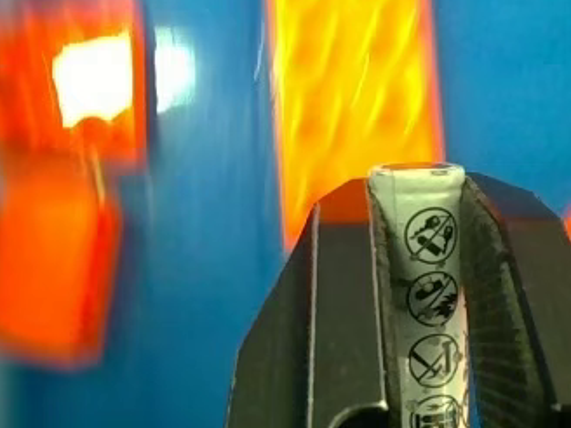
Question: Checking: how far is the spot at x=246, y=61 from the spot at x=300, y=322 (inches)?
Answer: 3.4in.

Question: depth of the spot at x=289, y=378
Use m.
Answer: 0.065m.

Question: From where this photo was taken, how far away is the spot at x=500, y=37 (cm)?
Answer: 14.2cm.

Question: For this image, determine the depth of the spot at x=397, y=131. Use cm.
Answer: 13.2cm.

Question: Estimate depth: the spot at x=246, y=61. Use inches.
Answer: 5.7in.

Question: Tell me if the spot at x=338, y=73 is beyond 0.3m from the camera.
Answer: No.

